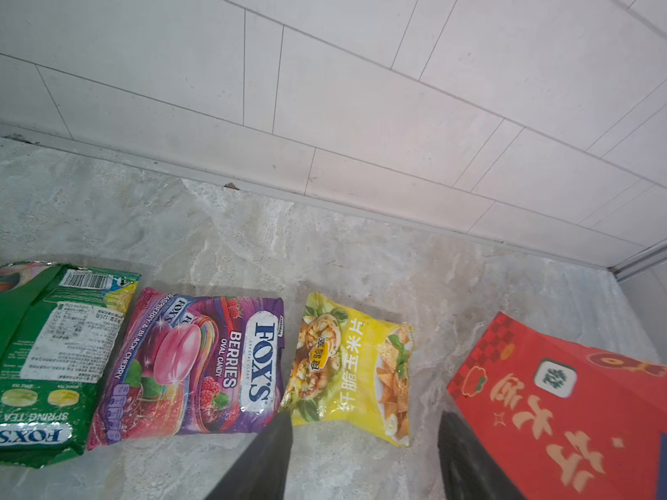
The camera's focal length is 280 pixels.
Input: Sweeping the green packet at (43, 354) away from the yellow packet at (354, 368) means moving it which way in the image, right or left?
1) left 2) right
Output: 1
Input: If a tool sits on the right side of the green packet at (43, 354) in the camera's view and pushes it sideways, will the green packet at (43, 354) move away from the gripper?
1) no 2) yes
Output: 2
